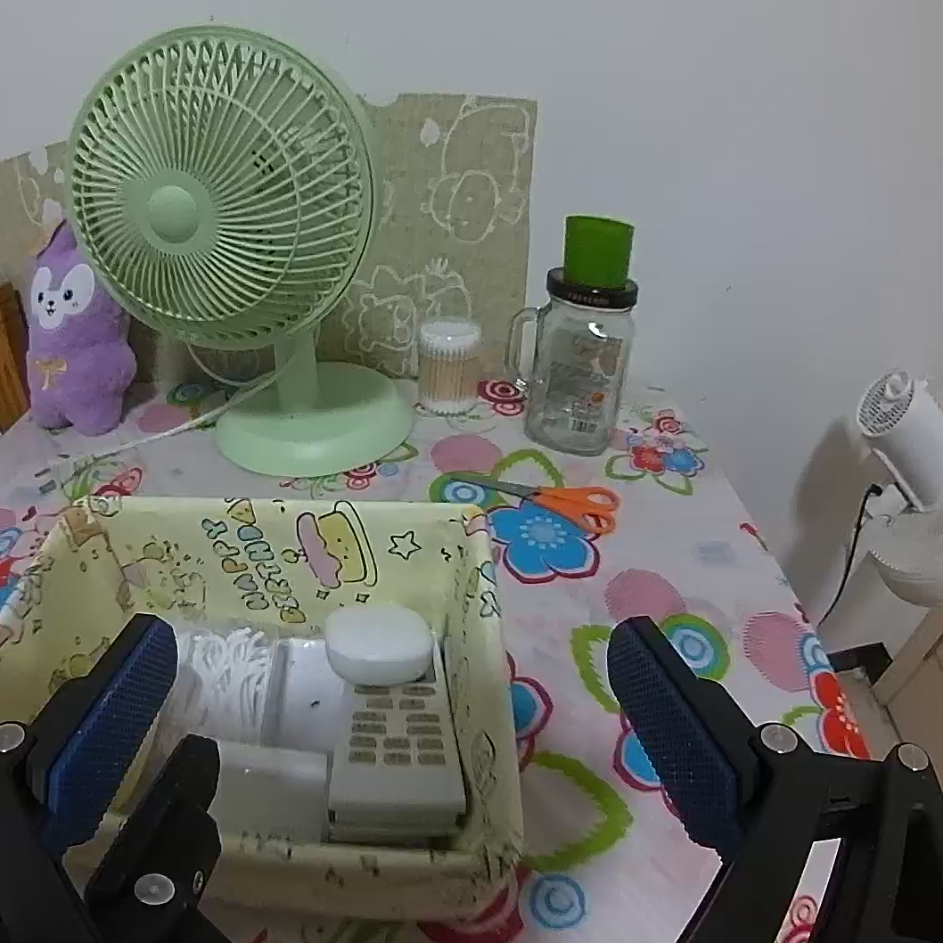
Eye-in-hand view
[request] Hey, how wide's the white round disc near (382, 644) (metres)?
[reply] about 0.046 meters
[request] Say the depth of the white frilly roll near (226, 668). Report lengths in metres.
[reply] about 0.251 meters
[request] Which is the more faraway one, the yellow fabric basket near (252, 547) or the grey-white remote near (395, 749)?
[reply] the yellow fabric basket
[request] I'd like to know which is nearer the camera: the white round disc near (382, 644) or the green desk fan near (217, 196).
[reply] the white round disc
